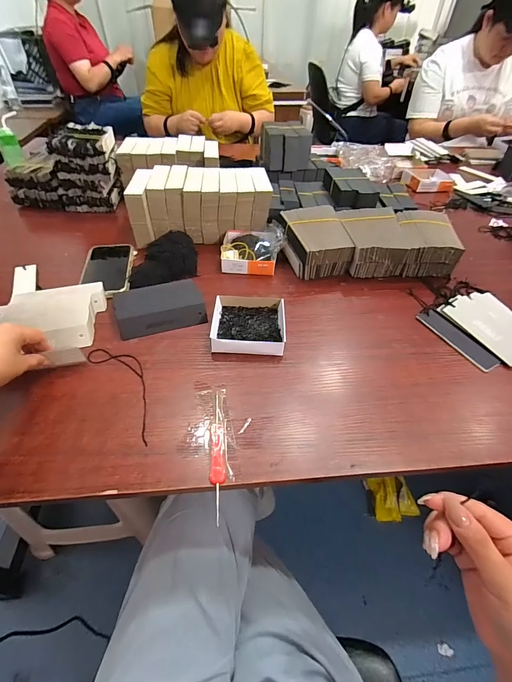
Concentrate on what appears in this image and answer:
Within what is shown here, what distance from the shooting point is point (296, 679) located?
338mm

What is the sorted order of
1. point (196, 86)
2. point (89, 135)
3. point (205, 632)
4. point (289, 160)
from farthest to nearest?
1. point (196, 86)
2. point (289, 160)
3. point (89, 135)
4. point (205, 632)

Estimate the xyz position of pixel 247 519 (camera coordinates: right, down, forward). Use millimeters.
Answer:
(-12, 261, 464)

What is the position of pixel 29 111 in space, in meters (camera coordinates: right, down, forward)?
(-1.455, -1.473, 2.033)

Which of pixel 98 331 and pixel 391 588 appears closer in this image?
pixel 98 331

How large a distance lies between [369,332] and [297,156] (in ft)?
1.62

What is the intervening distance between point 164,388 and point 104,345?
0.400ft

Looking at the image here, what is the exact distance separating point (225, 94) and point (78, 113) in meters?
1.28

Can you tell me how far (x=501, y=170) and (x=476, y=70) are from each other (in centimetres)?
67.9

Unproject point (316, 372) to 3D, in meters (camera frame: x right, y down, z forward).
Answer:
(0.083, 0.044, 0.437)

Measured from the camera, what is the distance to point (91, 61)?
1.84m

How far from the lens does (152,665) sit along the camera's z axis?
0.33 metres

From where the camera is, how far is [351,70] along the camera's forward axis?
73.66 inches

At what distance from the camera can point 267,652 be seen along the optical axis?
1.184 feet

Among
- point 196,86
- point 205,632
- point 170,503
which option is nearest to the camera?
point 205,632

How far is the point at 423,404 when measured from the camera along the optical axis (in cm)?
40.0

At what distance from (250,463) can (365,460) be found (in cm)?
12.7

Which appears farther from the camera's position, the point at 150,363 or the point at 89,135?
the point at 89,135

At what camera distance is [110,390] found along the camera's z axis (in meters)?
0.40

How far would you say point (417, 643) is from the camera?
0.80 metres

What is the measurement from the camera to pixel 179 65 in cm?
119.3

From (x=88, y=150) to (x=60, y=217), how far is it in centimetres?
18.4

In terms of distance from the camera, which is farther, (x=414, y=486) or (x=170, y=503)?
(x=414, y=486)
